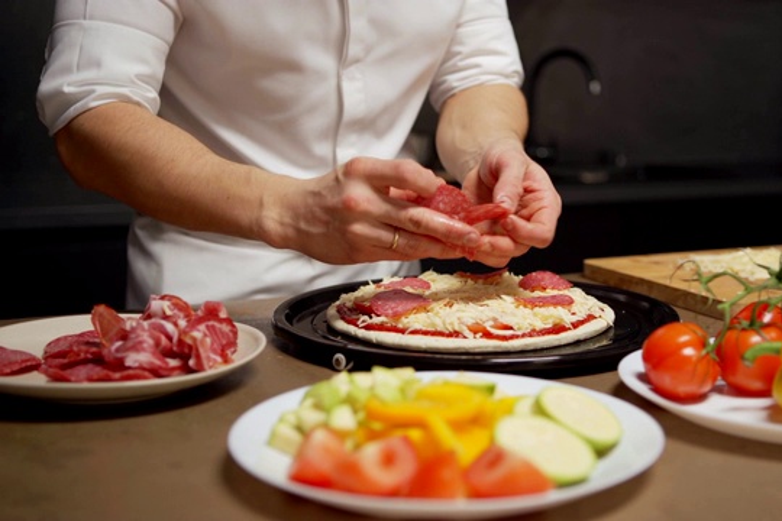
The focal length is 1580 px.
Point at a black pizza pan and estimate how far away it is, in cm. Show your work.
Location: (539, 362)
Edges: (278, 336), (678, 319)
Size in pixels = sqrt((678 - 278)^2 + (336 - 319)^2) = 400 px
Actual size ≈ 34.3 cm
Distance from the camera = focal length * actual size / size in pixels = 1580 * 34.3 / 400 = 135.5 cm
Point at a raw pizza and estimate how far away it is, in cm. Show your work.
Location: (471, 313)
Edges: (326, 313), (613, 313)
Size in pixels = 613 - 326 = 287 px
Actual size ≈ 25.8 cm
Distance from the camera = focal length * actual size / size in pixels = 1580 * 25.8 / 287 = 142.0 cm
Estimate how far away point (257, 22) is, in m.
1.709
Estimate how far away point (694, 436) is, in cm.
117.3
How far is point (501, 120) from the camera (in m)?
1.877
